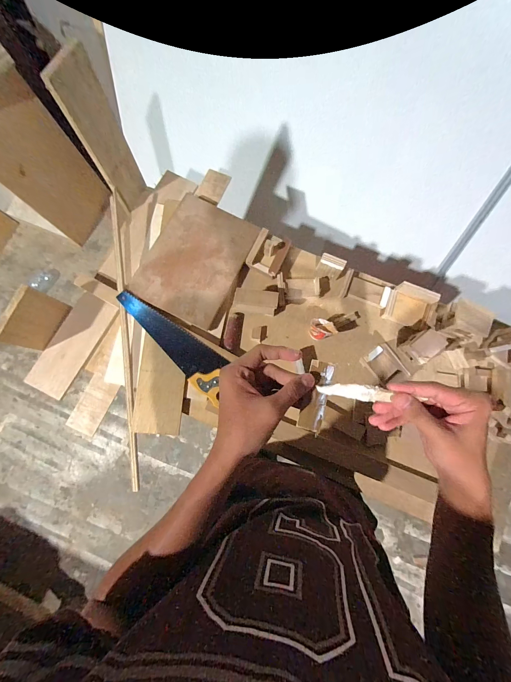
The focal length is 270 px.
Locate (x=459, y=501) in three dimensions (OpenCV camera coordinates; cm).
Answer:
(21.9, 17.2, 29.4)

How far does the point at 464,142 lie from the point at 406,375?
2.809 feet

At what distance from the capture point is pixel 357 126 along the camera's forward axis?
997 millimetres

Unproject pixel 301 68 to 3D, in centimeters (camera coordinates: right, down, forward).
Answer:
(14.9, -88.9, 89.0)

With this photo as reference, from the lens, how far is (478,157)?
905 mm

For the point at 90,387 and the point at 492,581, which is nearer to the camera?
the point at 492,581

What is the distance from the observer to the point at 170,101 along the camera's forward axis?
3.466 ft

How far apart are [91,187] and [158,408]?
54.31 inches

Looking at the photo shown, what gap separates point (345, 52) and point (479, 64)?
394mm

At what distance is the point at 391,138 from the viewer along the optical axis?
3.265 ft

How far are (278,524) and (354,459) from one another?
1.232ft

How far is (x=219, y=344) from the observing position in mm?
700

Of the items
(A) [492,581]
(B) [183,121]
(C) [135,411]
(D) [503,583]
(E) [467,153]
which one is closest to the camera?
(A) [492,581]

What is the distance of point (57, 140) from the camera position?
1.168 metres

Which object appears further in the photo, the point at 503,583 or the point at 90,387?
the point at 503,583

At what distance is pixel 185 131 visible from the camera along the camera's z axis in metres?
1.111

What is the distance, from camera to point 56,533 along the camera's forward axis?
4.465ft

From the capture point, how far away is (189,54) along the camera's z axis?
94.2cm

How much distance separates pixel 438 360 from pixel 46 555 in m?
1.949

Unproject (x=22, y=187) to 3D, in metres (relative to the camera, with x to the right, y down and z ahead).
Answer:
(-1.009, -0.666, 1.182)

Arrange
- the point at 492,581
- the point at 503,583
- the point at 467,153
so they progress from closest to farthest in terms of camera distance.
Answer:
the point at 492,581
the point at 467,153
the point at 503,583

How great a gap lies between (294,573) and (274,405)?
0.172 meters
